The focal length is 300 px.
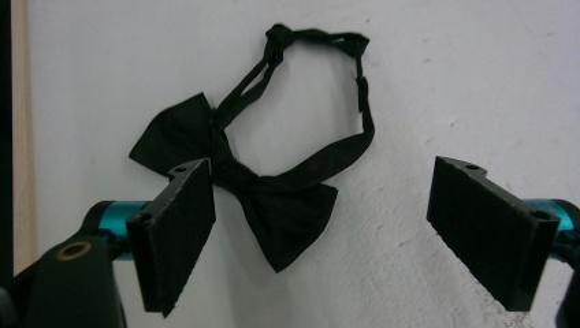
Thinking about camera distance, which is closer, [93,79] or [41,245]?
[41,245]

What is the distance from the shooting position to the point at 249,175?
138mm

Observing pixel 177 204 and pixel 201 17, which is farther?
pixel 201 17

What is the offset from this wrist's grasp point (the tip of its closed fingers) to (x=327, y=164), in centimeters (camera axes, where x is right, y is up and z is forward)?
(0.9, 0.6, 3.1)

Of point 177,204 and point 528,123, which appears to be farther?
point 528,123

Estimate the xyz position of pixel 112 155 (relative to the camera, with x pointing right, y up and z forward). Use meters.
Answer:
(-0.092, 0.004, 0.153)

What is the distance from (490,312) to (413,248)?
46 millimetres

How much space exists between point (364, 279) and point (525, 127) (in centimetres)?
13.1

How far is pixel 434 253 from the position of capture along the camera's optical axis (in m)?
0.149

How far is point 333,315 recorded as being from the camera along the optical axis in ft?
0.455

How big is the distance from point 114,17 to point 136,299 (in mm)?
160

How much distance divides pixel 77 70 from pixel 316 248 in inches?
6.44

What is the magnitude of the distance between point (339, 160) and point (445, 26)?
0.123m

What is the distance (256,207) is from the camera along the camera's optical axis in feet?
0.447

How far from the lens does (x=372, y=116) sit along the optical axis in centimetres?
16.8

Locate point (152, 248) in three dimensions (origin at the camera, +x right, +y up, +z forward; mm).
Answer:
(-29, -18, 63)

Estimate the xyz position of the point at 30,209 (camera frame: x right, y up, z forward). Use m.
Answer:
(-0.126, -0.023, 0.143)

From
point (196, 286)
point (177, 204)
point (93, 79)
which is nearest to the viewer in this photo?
point (177, 204)

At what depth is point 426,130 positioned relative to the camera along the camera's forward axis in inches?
6.61

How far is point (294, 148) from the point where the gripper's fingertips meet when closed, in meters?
0.050

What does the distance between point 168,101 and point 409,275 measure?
0.155m

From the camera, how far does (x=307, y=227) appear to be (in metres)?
0.135

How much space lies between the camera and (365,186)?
0.157 meters

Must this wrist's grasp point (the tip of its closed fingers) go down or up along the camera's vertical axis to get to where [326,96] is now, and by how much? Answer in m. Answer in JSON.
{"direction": "up", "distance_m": 0.045}

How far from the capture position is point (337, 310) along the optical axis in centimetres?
13.9

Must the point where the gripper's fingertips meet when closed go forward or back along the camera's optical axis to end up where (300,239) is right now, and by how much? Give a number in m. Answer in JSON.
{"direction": "forward", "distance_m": 0.021}

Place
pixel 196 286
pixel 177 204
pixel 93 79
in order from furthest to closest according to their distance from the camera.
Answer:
pixel 93 79
pixel 196 286
pixel 177 204
